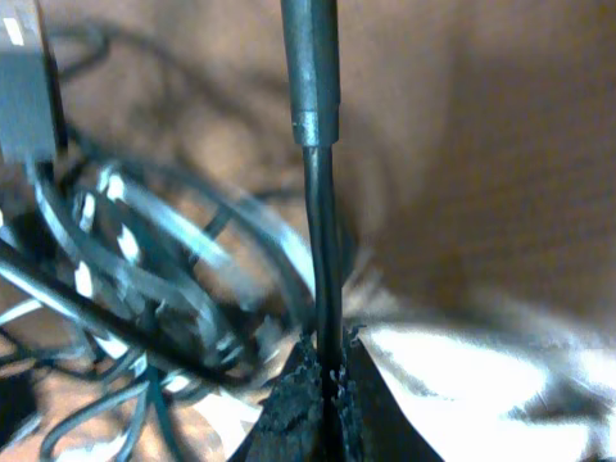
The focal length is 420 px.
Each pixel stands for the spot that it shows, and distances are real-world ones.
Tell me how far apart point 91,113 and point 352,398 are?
0.164 metres

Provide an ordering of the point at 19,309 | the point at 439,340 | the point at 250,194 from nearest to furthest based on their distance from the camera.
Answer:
the point at 439,340 < the point at 250,194 < the point at 19,309

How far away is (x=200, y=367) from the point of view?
15.7cm

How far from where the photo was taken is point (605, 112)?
0.099 meters

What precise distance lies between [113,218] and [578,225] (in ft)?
0.521

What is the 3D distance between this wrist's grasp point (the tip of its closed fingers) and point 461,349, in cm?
4.8

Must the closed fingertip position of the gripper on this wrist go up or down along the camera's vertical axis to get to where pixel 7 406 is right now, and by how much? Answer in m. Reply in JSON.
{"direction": "down", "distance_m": 0.028}

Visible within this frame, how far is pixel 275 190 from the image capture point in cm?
14.1

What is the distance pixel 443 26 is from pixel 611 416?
0.368 ft

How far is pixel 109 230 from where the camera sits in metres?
0.167

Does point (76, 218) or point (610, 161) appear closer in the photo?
point (610, 161)

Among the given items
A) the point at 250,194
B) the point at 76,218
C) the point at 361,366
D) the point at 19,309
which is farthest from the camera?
the point at 19,309

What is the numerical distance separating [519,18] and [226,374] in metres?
0.145

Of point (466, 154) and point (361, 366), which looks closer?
point (361, 366)

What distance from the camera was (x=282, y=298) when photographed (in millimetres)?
143

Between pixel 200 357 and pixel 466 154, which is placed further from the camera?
pixel 200 357

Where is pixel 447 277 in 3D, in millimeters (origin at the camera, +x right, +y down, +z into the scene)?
(40, 13, 119)

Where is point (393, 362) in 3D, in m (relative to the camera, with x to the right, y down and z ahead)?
(0.026, 0.041, 0.128)

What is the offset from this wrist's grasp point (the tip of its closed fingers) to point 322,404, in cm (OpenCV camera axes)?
(0.0, -0.7, -2.9)

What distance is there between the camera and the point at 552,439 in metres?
0.110

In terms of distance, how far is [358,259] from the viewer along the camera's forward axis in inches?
5.11

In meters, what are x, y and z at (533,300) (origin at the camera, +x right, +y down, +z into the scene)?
(0.060, 0.019, 0.109)

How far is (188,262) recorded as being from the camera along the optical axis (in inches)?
6.22

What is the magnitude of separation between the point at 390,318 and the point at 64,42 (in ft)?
0.575

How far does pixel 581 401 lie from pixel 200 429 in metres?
0.131

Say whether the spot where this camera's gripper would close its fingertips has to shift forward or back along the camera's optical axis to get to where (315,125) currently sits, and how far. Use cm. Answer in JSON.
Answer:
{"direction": "back", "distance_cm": 1.8}

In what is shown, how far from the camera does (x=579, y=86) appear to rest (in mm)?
101
